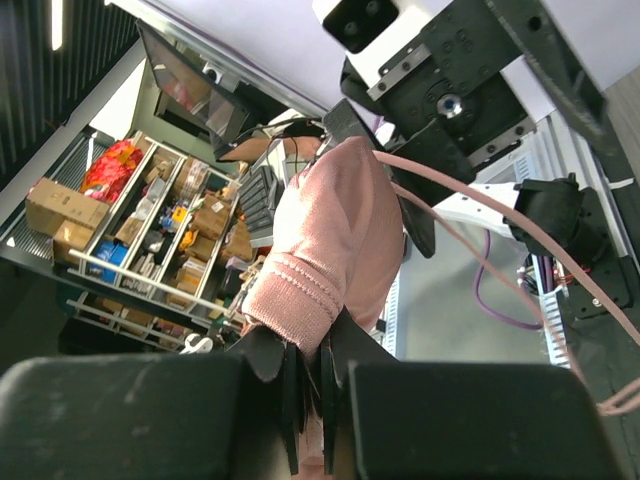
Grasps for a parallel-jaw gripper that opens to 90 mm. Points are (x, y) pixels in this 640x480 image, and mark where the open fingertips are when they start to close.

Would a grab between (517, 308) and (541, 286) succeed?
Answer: Yes

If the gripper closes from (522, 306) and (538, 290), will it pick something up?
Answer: Yes

